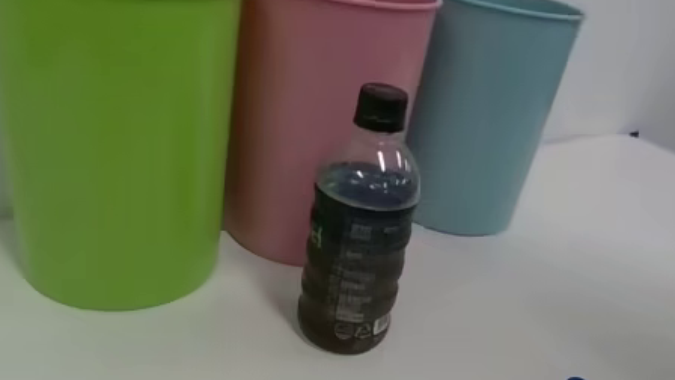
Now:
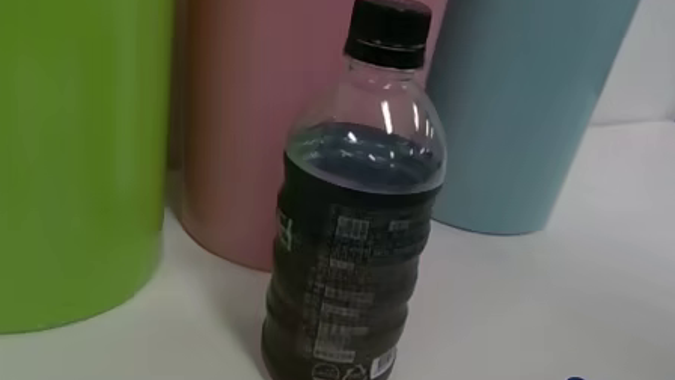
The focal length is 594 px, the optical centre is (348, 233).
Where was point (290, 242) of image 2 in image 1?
[319, 241]
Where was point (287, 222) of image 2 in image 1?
[317, 228]
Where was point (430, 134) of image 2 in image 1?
[408, 170]
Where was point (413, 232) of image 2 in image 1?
[400, 233]
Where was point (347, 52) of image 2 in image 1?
[355, 121]
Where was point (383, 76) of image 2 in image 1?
[378, 136]
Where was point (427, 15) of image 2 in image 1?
[404, 99]
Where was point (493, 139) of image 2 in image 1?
[463, 163]
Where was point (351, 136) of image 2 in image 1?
[359, 173]
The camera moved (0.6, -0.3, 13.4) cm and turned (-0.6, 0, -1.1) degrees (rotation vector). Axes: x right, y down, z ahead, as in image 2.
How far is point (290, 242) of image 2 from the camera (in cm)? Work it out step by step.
Same point in image 1: (319, 241)
Lens distortion: small
Corrected for the turn = (319, 241) rotated by (0.6, 0, 1.1) degrees = (319, 234)
Disparity in x = 319 - 290 = 29 px
Pixels from centre = 319 - 348 = -29 px
Depth = (focal length · move right - pixels from centre · move ahead) / disparity = (594 · 0.6 - (-29) · 13.4) / 29 = (356.4 - (-388.6)) / 29 = 745 / 29 = 25.7 cm
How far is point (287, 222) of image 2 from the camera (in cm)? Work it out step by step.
Same point in image 1: (317, 228)
Lens distortion: small
Corrected for the turn = (317, 228) rotated by (0.6, 0, 1.1) degrees = (317, 221)
Disparity in x = 317 - 287 = 30 px
Pixels from centre = 317 - 348 = -31 px
Depth = (focal length · move right - pixels from centre · move ahead) / disparity = (594 · 0.6 - (-31) · 13.4) / 30 = (356.4 - (-415.4)) / 30 = 771.8 / 30 = 25.7 cm
